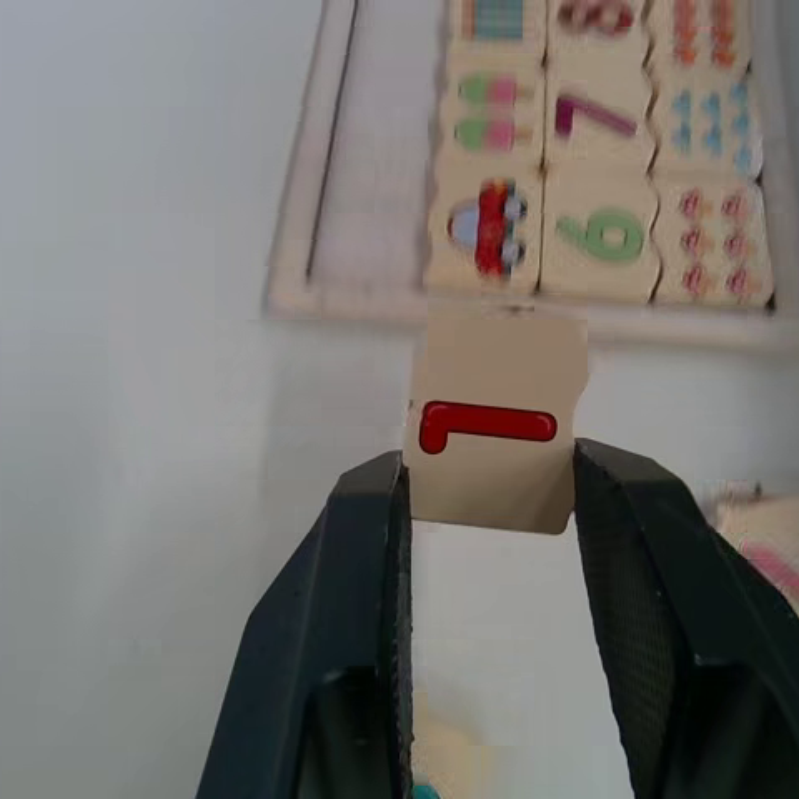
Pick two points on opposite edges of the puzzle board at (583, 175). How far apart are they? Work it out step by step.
True size ≈ 13.2 cm
Opposite edges: (288, 175), (791, 175)
Apparent size = 791 - 288 = 503 px
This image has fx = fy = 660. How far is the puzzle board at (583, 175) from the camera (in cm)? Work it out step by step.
Distance = focal length * true size / apparent size = 660 * 13.2 / 503 = 17.3 cm
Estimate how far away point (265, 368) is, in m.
0.152
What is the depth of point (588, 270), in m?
0.156
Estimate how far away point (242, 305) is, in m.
0.158
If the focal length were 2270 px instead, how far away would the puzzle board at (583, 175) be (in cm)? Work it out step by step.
Distance = focal length * true size / apparent size = 2270 * 13.2 / 503 = 59.6 cm
